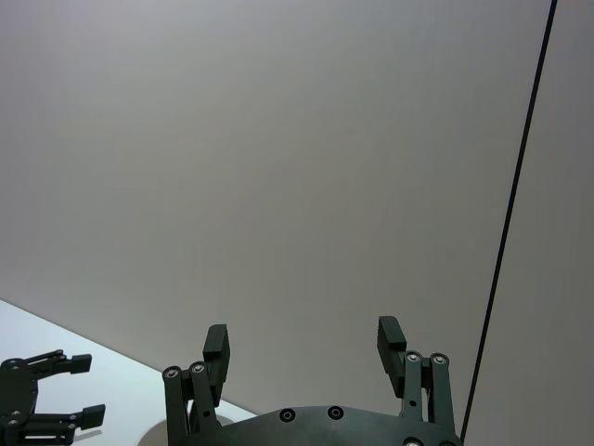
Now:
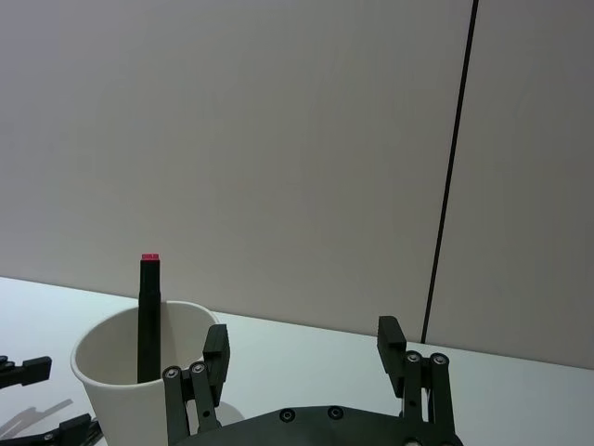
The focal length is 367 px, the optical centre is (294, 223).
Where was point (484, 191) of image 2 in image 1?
[516, 360]
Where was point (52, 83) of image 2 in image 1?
[161, 197]
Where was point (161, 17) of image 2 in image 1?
[252, 165]
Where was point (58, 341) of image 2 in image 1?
[114, 414]
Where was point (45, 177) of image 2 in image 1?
[137, 265]
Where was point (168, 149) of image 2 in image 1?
[237, 264]
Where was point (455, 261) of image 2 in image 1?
[484, 422]
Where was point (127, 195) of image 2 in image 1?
[197, 294]
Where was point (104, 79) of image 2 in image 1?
[199, 201]
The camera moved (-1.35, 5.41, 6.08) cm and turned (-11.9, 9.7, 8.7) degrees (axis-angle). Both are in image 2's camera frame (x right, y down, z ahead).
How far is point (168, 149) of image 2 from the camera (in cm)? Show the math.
Match in image 1: (237, 264)
Lens distortion: small
With the camera's turn undone = (237, 264) rotated by (11.9, -9.7, -8.7) degrees = (173, 201)
Parallax in y = 201 - 149 = 52 px
Pixels from centre = 201 - 223 = -22 px
Depth = (focal length * move down - pixels from centre * move ahead) / parallax = (367 * 5.41 - (-22) * 6.08) / 52 = (1985.47 - (-133.76)) / 52 = 2119.23 / 52 = 40.8 cm
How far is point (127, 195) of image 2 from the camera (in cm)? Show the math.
Match in image 1: (197, 294)
Lens distortion: small
With the camera's turn undone = (197, 294) rotated by (11.9, -9.7, -8.7) degrees = (137, 238)
Parallax in y = 238 - 195 = 43 px
Pixels from centre = 238 - 223 = 15 px
Depth = (focal length * move down - pixels from centre * move ahead) / parallax = (367 * 5.41 - 15 * 6.08) / 43 = (1985.47 - 91.2) / 43 = 1894.27 / 43 = 44.1 cm
